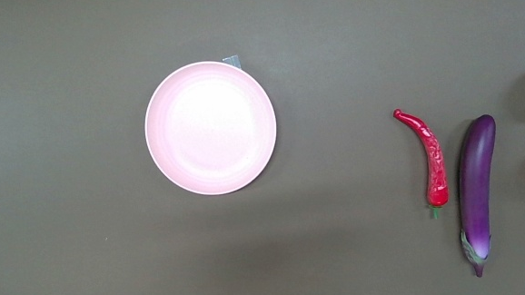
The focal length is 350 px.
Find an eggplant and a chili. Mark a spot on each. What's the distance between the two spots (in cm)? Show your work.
Eggplant: pixel (477, 189), depth: about 51.5 cm
Chili: pixel (430, 158), depth: about 52.7 cm
Gap in the image plane: about 7.8 cm
Depth gap = 52.7 - 51.5 = 1.2 cm
Distance = sqrt(gap in the image plane^2 + depth gap^2) = sqrt(7.8^2 + 1.2^2) = 7.9 cm
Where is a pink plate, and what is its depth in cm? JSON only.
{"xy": [212, 127], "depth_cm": 54.4}
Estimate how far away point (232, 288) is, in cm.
58.1
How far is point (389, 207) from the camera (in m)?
0.55
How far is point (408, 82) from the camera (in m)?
0.53
